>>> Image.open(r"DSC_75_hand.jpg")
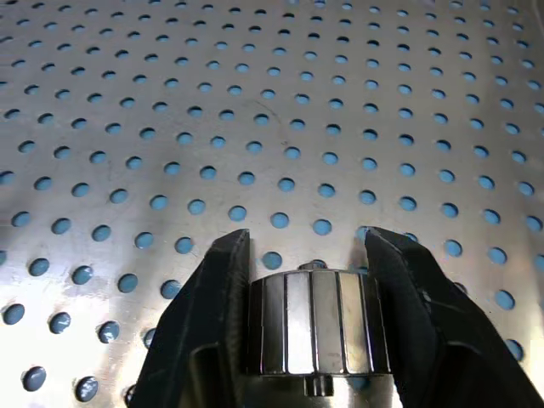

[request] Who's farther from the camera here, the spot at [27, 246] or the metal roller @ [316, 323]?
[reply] the spot at [27, 246]
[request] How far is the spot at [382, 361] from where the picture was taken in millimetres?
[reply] ~78 millimeters
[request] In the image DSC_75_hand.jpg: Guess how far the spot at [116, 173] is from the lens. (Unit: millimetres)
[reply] ~132 millimeters
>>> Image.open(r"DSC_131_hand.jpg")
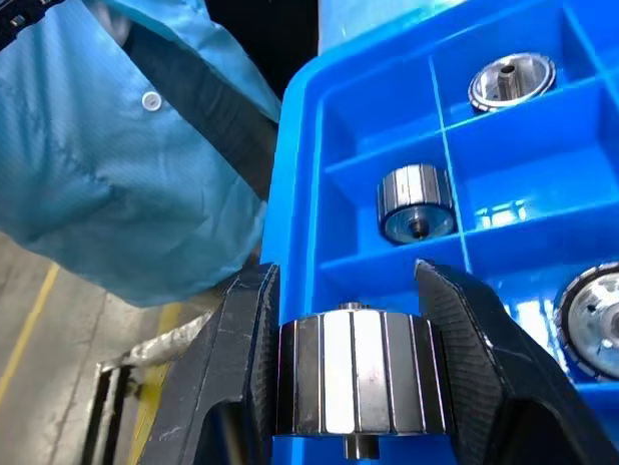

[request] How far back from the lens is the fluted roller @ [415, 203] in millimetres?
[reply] ~155 millimeters
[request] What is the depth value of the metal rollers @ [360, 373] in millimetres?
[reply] ~71 millimeters
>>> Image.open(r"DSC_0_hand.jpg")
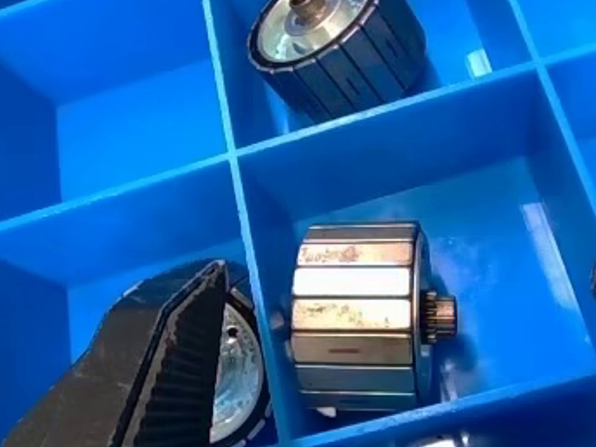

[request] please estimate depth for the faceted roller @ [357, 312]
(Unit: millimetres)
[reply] ~109 millimeters
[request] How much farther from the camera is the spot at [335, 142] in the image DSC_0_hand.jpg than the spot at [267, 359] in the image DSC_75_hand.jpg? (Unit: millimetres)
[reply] 46 millimeters
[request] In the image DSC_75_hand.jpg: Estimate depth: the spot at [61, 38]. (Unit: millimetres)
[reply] ~174 millimeters
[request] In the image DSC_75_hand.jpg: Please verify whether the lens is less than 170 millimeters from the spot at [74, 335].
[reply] yep
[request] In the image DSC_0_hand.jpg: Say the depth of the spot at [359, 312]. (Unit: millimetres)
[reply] ~109 millimeters
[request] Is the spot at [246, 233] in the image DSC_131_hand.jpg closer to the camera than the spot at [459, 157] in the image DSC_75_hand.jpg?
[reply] nope
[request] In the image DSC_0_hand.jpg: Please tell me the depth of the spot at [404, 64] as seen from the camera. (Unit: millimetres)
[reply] ~139 millimeters
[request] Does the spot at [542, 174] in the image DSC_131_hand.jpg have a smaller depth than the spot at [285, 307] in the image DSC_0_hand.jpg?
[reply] nope
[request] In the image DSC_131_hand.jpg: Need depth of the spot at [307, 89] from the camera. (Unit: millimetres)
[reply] ~206 millimeters
